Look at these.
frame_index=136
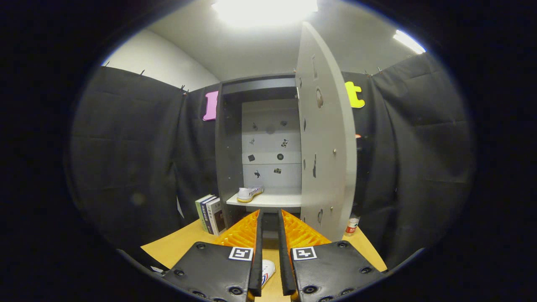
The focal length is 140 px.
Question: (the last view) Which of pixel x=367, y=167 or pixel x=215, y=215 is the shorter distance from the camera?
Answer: pixel x=215, y=215

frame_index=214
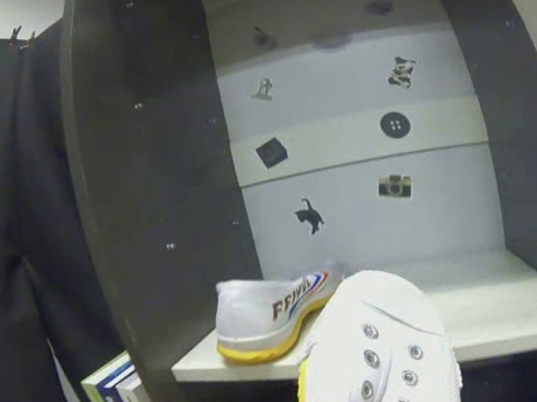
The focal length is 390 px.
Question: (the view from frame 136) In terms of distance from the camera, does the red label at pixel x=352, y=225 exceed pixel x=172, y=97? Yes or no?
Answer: no

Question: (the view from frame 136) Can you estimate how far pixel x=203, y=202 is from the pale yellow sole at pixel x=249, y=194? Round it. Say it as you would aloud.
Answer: thirty-two centimetres

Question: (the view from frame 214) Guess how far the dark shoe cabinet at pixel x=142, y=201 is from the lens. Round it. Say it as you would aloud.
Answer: thirty-four centimetres

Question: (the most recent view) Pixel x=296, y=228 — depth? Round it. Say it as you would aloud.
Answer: fifty-three centimetres

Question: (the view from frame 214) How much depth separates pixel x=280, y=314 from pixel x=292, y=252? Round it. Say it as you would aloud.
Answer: twenty-seven centimetres

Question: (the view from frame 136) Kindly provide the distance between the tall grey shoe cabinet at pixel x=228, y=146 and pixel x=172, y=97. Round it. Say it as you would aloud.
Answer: one hundred one centimetres

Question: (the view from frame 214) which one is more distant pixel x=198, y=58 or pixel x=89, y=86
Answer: pixel x=198, y=58

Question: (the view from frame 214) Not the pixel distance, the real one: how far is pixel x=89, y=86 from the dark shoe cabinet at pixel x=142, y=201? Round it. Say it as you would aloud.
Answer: thirteen centimetres

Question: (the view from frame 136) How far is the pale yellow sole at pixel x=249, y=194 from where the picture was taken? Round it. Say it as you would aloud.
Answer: fifty-four centimetres

